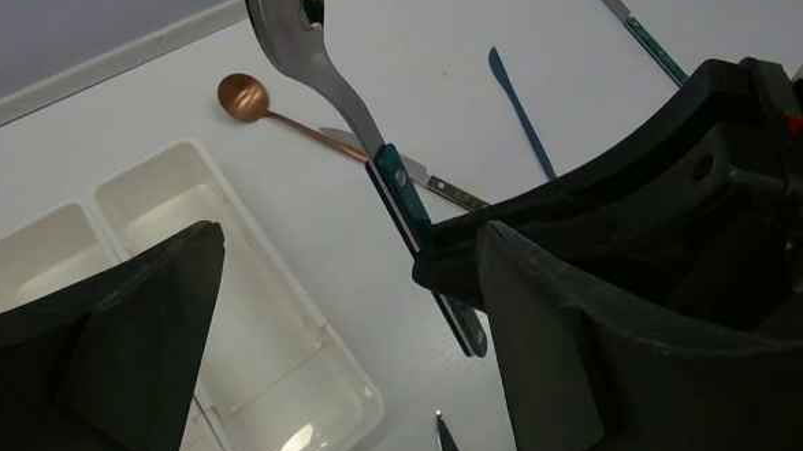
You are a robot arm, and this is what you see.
does the gripper need to shift right to line up with the white tray near (287, 401)
Yes or no? No
Measured only along the gripper's pointing direction, how far away from the fingertips is the white tray near (287, 401)? Give it in centimetres. Roughly is fine. 3 centimetres
